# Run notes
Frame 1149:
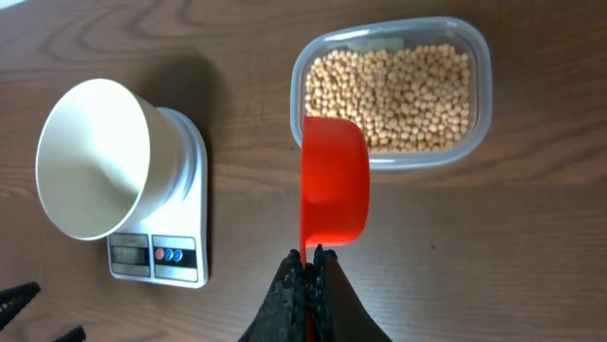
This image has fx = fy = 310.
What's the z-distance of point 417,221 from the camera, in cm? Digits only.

30.2

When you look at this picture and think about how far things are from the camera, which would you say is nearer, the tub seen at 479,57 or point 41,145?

tub seen at 479,57

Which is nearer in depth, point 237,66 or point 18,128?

point 237,66

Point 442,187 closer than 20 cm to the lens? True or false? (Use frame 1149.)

false

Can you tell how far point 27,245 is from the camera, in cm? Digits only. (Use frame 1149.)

49.7

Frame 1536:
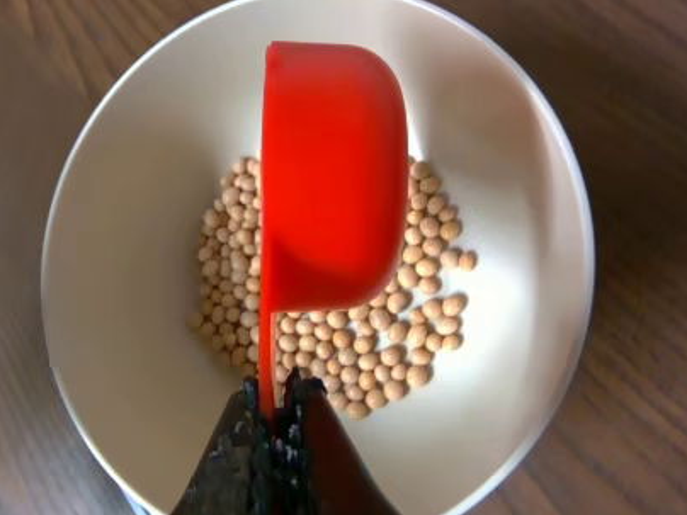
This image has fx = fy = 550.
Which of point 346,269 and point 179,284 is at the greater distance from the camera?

point 179,284

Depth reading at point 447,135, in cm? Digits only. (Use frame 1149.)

25.2

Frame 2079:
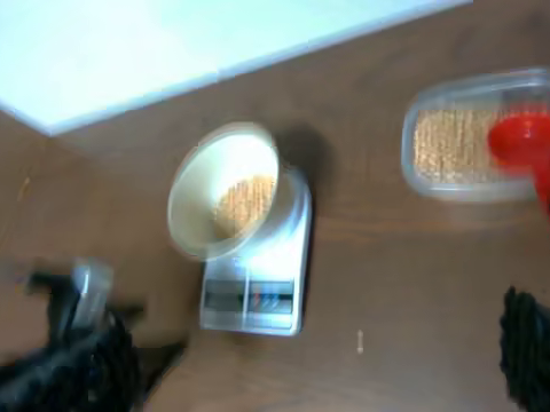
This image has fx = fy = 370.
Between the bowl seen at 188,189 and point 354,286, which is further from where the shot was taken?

bowl seen at 188,189

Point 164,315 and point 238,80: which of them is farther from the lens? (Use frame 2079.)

point 238,80

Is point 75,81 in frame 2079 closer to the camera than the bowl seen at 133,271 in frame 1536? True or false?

false

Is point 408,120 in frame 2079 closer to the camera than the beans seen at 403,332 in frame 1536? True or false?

false

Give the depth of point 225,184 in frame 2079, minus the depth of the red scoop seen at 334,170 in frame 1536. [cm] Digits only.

43.9

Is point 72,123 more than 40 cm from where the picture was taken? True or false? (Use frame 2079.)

true

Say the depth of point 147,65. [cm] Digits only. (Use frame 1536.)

18.1

